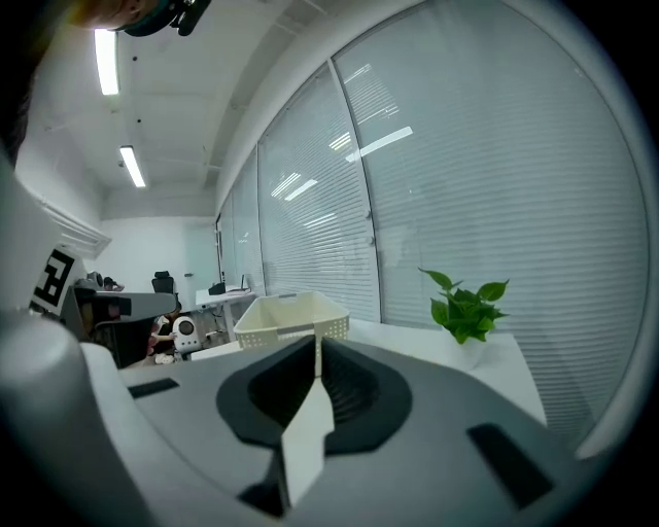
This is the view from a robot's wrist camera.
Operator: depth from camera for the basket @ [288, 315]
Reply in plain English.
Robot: I'd estimate 61.6 centimeters.
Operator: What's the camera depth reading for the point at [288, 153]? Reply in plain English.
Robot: Approximately 98.3 centimeters.
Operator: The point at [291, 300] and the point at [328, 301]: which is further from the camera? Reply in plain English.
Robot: It's the point at [291, 300].
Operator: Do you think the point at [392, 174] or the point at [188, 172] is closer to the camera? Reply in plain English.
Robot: The point at [392, 174], I think.
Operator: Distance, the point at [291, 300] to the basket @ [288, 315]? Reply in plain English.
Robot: Around 6.6 centimeters, point to point.
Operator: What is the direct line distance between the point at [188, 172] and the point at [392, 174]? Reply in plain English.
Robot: My estimate is 445.0 centimeters.
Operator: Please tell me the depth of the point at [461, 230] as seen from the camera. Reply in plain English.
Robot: Estimated at 37.8 centimeters.
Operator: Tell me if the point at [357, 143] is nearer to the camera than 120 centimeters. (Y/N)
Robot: Y
